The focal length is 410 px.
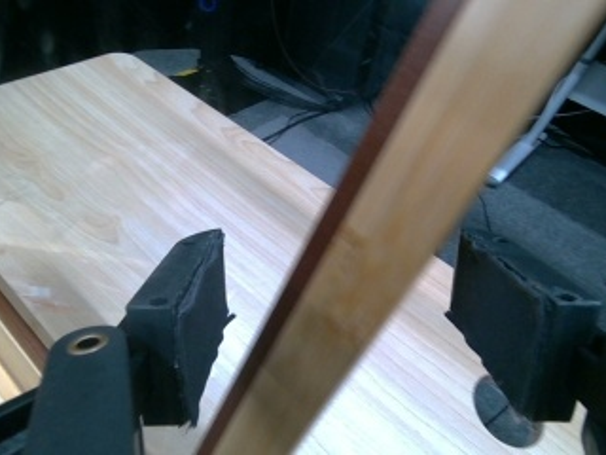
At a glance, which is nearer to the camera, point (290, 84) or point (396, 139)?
point (396, 139)

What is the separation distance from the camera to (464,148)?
0.064 meters

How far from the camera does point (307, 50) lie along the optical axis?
148.3cm

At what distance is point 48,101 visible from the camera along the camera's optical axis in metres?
0.417

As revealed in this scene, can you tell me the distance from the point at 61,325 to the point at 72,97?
0.267 m

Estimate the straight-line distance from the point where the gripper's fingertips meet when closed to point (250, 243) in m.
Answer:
0.234

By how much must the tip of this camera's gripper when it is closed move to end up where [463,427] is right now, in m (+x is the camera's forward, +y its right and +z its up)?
(0.157, 0.096, -0.125)

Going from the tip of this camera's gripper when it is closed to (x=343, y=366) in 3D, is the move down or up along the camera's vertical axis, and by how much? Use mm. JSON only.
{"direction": "down", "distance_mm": 21}

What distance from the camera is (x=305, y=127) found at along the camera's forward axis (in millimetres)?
1538

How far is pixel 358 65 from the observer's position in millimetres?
1471

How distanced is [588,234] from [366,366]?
1.441m

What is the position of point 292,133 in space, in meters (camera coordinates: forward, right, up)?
(1.503, -0.038, 0.342)

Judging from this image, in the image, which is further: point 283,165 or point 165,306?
point 283,165

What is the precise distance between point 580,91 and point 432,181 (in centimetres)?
173.0

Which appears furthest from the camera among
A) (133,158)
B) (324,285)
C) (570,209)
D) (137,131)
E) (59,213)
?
(570,209)

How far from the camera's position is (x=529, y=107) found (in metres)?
0.054

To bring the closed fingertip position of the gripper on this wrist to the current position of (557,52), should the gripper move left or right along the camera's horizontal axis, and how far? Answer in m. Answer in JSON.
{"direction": "right", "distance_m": 0.023}

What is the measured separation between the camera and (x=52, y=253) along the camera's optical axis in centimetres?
30.3

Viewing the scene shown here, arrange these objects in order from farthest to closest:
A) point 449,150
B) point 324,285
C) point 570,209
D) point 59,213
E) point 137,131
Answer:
point 570,209 > point 137,131 > point 59,213 > point 324,285 > point 449,150

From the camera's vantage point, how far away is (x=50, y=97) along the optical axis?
1.383 ft

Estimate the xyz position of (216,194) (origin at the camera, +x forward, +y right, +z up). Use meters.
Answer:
(0.370, -0.077, 0.030)

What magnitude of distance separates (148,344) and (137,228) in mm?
285

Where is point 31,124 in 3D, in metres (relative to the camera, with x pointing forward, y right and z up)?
(0.391, -0.259, 0.099)

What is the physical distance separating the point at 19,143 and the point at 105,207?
0.116m

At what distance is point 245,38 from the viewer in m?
1.508

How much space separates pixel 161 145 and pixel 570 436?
0.409 metres
